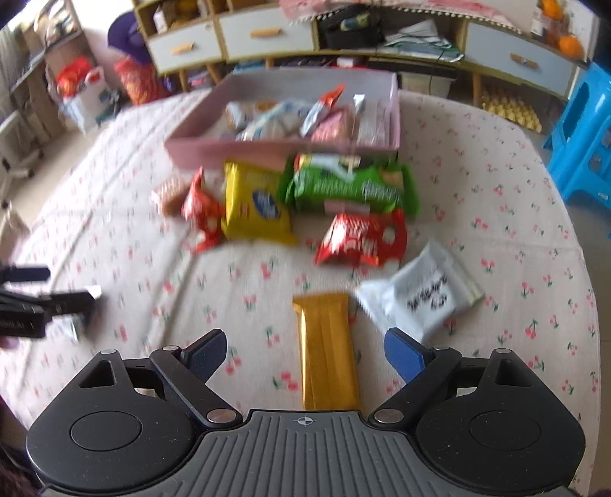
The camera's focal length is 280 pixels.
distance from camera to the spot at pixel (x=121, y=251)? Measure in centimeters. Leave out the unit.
25.9
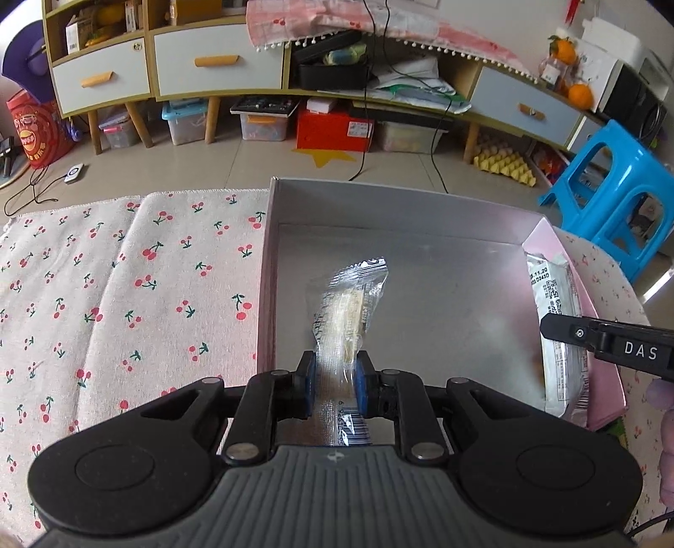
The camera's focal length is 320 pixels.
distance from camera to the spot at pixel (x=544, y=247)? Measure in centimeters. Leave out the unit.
25.0
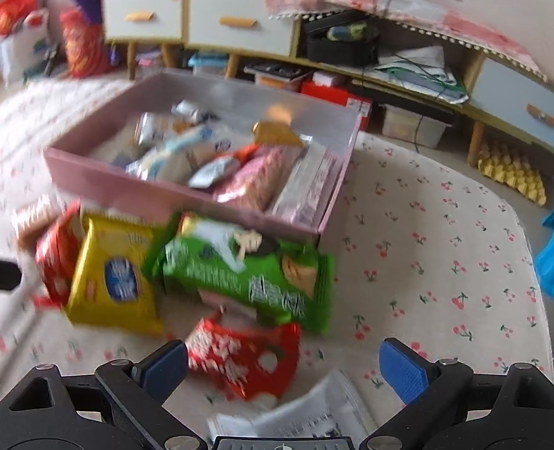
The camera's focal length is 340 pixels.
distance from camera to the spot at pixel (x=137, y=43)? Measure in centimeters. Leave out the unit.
115.0
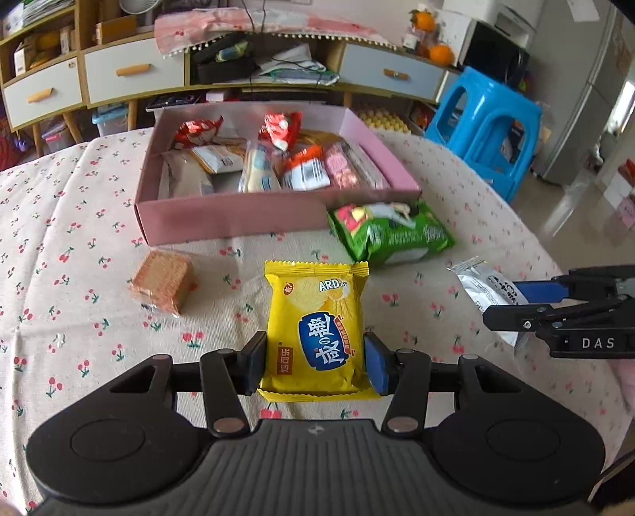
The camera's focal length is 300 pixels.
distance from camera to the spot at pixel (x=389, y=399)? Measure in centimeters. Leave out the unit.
17.9
